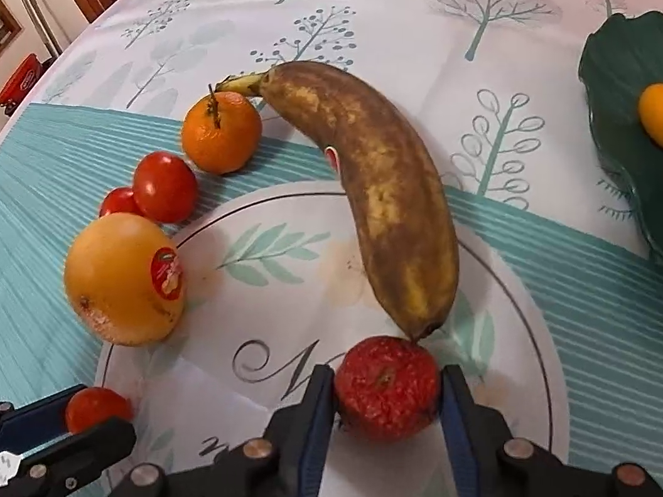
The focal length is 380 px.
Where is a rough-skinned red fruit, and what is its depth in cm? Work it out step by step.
Location: (386, 386)
Opposite edges: (335, 389), (440, 389)
Apparent span = 440 - 335 = 105 px
Real span: about 3.1 cm
Depth = focal length * real span / apparent span = 380 * 3.1 / 105 = 11.2 cm
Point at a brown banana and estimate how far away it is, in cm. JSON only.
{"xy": [378, 194], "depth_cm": 11.7}
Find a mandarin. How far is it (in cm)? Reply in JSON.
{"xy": [221, 140], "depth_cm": 15.1}
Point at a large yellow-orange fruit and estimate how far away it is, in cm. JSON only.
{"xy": [124, 279], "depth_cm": 11.3}
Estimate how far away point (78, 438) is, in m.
0.096
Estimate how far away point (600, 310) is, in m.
0.131
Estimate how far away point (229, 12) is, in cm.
24.8
